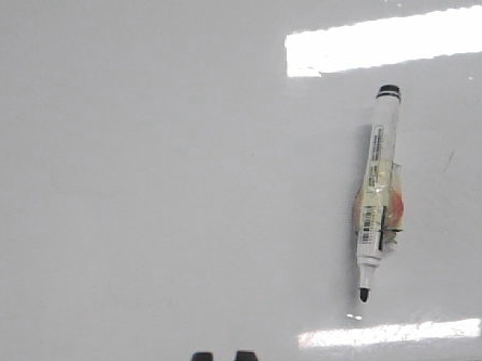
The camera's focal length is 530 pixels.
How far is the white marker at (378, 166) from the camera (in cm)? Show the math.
Real span ≈ 11.3 cm
Edges: (378, 89), (378, 263)
Span in the image = 263 - 89 = 174 px
Distance = focal length * real span / span in the image = 530 * 11.3 / 174 = 34.4 cm
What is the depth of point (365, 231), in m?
0.322
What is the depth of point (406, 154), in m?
0.355
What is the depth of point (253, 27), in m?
0.392
